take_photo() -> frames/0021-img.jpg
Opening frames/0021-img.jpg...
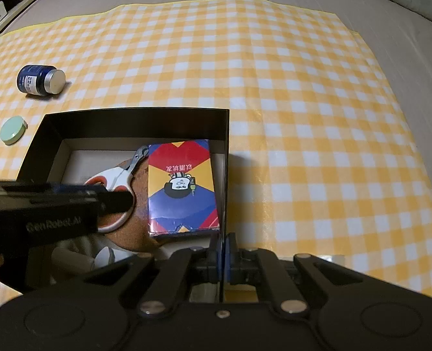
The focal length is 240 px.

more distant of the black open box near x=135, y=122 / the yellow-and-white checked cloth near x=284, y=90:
the yellow-and-white checked cloth
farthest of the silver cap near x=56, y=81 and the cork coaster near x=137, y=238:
the silver cap
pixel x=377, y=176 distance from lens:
24.0 cm
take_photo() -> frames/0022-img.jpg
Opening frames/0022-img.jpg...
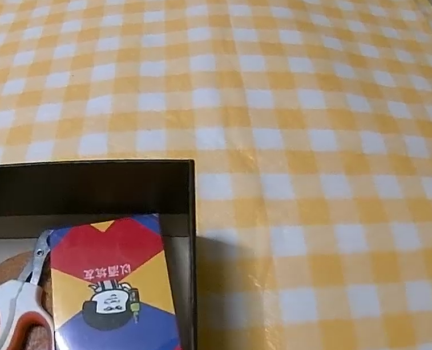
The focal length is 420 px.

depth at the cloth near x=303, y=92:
31.7 cm
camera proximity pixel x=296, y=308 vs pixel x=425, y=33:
pixel x=296, y=308
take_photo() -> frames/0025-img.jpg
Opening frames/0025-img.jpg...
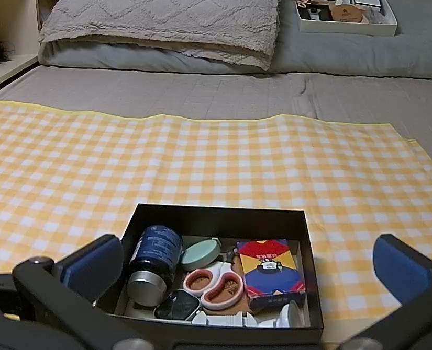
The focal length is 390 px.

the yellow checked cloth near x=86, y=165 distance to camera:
66.3 cm
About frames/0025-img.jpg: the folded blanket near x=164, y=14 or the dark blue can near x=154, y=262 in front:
the dark blue can
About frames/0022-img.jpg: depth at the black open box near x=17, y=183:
19.4 cm
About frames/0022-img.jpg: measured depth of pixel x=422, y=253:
24.2 cm
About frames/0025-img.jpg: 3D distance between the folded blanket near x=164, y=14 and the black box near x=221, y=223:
77.0 cm
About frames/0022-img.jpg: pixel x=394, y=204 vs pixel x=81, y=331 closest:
pixel x=81, y=331
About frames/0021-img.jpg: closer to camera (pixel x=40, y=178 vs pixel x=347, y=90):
pixel x=40, y=178
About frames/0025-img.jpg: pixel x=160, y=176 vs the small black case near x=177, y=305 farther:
pixel x=160, y=176
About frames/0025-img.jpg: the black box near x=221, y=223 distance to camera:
45.6 cm
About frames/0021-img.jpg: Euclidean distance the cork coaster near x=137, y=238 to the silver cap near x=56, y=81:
28.9 cm
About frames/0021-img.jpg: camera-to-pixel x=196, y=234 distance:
21.1 cm
